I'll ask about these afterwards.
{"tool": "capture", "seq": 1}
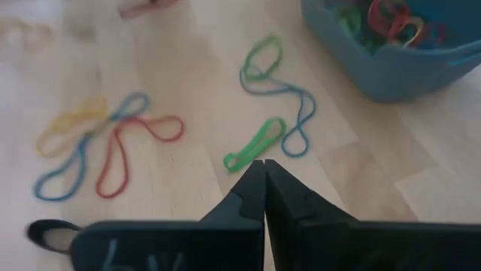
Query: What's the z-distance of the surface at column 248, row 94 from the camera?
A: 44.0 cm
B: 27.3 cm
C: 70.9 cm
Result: B: 27.3 cm
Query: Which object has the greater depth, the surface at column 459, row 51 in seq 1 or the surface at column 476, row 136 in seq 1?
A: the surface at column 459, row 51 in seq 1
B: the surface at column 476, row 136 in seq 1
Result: B: the surface at column 476, row 136 in seq 1
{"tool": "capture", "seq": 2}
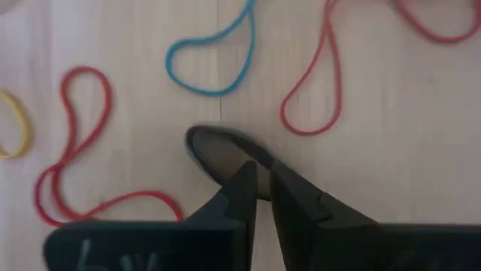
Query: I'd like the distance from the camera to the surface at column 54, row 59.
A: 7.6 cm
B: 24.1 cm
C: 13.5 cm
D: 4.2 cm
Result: C: 13.5 cm
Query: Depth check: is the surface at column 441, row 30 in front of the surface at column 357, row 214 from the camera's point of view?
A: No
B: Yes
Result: A: No
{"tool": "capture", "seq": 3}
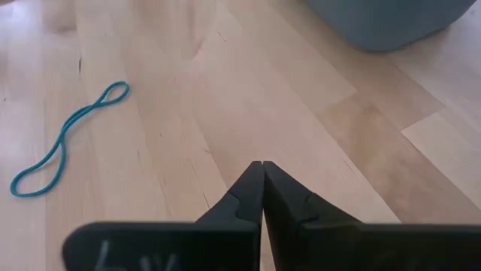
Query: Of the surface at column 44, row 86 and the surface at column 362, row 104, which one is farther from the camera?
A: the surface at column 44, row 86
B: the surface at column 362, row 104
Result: A: the surface at column 44, row 86
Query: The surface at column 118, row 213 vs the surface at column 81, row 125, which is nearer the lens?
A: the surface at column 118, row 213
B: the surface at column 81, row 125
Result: A: the surface at column 118, row 213
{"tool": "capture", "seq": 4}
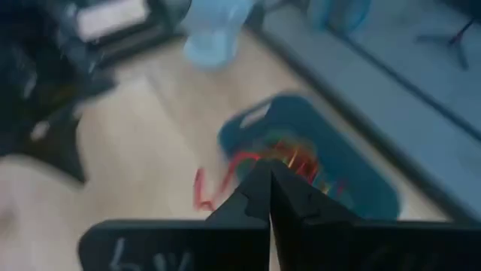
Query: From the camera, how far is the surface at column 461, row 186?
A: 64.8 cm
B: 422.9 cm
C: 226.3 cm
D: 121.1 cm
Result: D: 121.1 cm
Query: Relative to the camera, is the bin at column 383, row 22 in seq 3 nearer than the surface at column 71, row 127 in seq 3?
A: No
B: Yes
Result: B: Yes
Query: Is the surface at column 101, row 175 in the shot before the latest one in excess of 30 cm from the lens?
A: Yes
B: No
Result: B: No
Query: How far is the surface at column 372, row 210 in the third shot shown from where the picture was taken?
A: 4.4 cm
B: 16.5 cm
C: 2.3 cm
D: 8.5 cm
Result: B: 16.5 cm
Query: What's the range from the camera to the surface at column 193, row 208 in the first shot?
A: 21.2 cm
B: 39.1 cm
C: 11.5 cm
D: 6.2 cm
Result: A: 21.2 cm
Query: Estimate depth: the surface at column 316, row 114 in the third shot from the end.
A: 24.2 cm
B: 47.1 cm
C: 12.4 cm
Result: C: 12.4 cm
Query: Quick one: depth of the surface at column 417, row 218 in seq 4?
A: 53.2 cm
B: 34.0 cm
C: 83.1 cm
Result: B: 34.0 cm
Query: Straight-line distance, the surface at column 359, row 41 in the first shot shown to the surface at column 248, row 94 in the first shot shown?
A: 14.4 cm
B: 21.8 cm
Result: A: 14.4 cm
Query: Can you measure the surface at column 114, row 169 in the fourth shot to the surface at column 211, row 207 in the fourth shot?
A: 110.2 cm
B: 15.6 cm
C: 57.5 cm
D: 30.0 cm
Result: B: 15.6 cm
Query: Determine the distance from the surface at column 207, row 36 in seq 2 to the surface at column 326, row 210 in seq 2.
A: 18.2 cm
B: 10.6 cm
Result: B: 10.6 cm
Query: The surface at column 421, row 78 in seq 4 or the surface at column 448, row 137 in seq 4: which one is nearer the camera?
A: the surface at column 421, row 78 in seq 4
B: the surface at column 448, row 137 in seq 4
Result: B: the surface at column 448, row 137 in seq 4
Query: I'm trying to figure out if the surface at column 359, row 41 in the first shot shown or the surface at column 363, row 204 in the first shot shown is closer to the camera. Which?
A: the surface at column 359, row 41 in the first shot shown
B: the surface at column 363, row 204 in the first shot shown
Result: B: the surface at column 363, row 204 in the first shot shown
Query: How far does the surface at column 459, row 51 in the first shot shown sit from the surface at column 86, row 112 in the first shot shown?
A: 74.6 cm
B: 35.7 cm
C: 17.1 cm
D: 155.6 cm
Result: B: 35.7 cm
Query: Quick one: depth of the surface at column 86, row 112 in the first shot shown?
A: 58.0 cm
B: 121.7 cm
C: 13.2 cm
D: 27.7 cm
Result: D: 27.7 cm
